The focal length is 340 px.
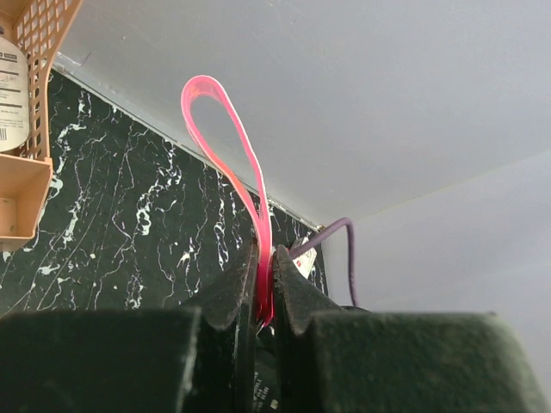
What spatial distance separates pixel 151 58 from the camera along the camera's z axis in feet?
1.69

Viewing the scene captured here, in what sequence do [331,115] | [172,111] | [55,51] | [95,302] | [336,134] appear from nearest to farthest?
1. [55,51]
2. [95,302]
3. [172,111]
4. [331,115]
5. [336,134]

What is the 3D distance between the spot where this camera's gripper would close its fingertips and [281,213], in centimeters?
68.4

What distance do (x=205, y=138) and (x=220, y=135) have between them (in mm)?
31

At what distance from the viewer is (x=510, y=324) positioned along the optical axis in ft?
2.14

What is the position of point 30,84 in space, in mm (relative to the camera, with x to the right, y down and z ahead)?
(-274, -142, 382)

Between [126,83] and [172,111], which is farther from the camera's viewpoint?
[172,111]

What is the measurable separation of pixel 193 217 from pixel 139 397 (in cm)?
57.3

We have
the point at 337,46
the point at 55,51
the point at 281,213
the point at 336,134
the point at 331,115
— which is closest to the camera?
the point at 55,51

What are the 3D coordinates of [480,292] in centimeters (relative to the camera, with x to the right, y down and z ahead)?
(44.6, 17.8, 70.4)

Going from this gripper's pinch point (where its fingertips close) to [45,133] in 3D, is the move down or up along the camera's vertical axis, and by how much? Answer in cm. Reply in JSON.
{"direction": "up", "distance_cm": 9.6}

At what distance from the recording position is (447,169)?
0.79m

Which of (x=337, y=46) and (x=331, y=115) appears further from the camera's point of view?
(x=331, y=115)

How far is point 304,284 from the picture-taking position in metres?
0.10

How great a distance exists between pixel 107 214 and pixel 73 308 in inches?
5.19

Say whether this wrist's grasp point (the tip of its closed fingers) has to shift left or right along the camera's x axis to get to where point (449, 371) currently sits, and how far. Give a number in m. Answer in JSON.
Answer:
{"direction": "right", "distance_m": 0.018}

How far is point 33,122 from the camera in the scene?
366 mm

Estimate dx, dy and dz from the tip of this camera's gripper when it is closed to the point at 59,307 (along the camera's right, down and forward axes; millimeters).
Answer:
(-230, 90, 219)

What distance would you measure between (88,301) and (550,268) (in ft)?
2.63

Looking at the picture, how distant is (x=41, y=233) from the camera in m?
0.38

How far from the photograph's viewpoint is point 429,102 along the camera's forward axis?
2.053 feet

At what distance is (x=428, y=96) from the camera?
2.014ft

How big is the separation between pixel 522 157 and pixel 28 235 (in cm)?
94.0

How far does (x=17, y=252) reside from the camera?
35.7 cm

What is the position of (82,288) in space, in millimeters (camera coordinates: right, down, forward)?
(-221, 95, 395)

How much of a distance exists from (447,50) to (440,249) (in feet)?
1.48

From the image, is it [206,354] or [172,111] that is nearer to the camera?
[206,354]
